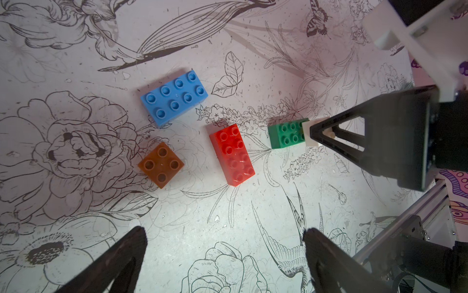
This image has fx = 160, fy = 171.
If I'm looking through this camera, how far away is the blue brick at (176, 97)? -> 17.3cm.
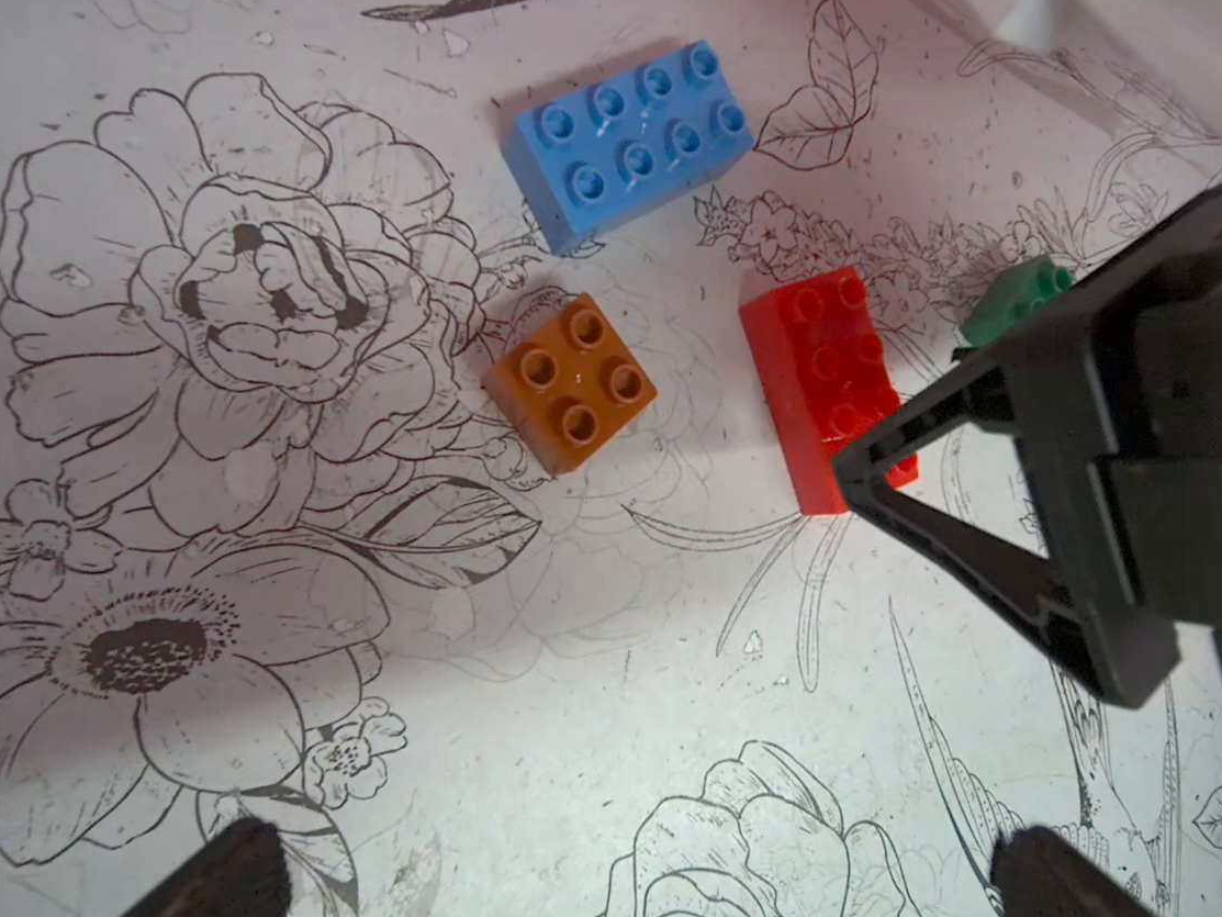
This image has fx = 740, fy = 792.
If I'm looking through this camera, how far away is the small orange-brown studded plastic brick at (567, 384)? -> 18.6cm.
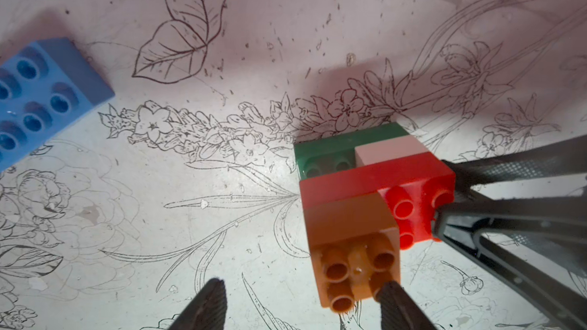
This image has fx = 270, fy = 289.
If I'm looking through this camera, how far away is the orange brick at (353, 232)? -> 9.3cm.
